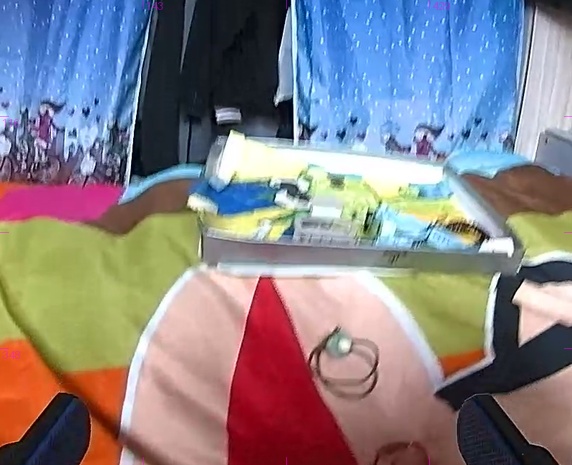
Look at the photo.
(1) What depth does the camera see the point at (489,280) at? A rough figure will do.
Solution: 44 cm
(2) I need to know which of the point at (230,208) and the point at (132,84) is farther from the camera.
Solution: the point at (132,84)
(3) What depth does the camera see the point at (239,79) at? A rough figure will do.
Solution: 116 cm
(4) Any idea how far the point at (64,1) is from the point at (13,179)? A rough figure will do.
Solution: 55 cm
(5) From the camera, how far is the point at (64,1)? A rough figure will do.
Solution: 96 cm
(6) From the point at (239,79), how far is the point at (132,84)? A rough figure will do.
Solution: 29 cm
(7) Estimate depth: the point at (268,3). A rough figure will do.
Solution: 108 cm
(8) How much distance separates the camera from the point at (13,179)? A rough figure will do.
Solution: 114 cm
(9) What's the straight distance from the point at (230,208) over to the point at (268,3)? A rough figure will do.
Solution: 84 cm
